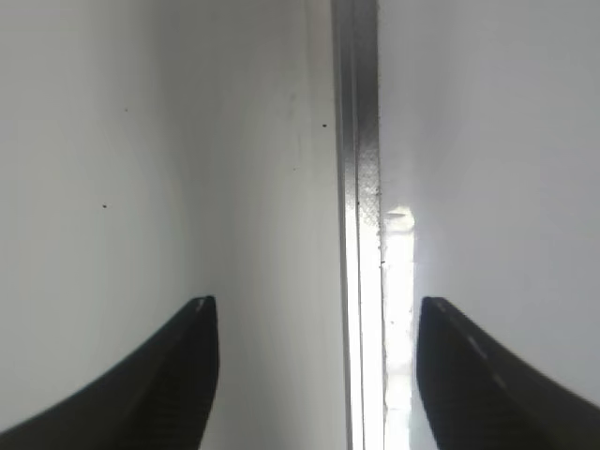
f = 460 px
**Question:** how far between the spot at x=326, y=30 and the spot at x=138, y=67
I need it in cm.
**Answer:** 8.3 cm

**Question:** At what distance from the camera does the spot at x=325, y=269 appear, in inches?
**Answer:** 8.5 in

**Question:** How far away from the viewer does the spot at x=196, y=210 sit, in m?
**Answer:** 0.214 m

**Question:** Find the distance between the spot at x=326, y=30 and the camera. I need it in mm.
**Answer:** 194 mm

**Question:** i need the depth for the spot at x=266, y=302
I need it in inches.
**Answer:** 8.7 in

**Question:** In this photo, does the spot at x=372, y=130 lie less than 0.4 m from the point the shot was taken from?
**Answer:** yes

